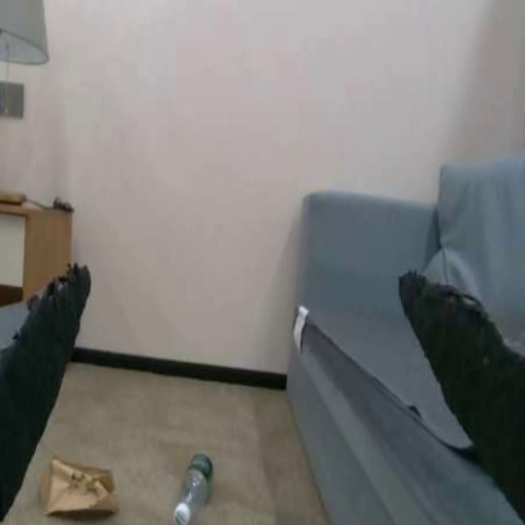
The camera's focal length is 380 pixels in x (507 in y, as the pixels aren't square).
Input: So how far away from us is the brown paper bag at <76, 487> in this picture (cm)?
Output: 75.6 centimetres
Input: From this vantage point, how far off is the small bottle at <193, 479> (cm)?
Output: 83.0 centimetres
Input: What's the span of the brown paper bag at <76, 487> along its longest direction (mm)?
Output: 156 millimetres
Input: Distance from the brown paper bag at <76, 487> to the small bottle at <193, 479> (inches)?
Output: 9.6 inches
